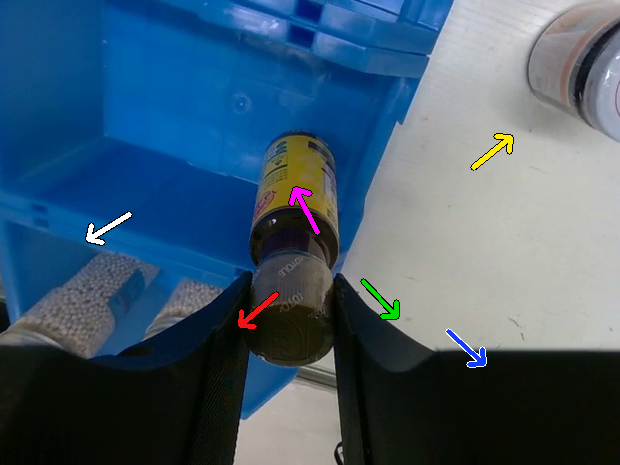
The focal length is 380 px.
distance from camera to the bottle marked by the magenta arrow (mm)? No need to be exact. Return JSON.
{"answer_mm": 160}
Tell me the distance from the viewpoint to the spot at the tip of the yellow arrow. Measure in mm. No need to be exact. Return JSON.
{"answer_mm": 282}
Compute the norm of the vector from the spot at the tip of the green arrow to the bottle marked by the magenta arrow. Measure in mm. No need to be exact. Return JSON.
{"answer_mm": 268}
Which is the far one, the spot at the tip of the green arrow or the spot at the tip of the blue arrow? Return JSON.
{"answer": "spot at the tip of the green arrow"}
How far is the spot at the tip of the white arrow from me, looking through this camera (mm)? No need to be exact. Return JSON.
{"answer_mm": 243}
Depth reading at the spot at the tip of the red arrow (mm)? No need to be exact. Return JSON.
{"answer_mm": 113}
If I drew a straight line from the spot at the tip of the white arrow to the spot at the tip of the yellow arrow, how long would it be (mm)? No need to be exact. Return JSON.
{"answer_mm": 306}
